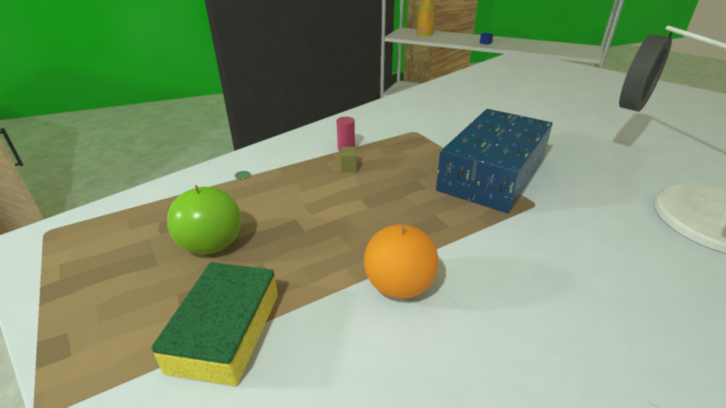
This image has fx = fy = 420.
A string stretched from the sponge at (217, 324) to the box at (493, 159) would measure 381 millimeters.
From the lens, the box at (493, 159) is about 543 millimeters away.
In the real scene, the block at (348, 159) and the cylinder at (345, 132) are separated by 69 millimeters, point to point.
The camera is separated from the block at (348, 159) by 630 millimeters.
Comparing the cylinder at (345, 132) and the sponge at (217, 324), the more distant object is the cylinder.
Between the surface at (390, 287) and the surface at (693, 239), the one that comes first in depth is the surface at (390, 287).
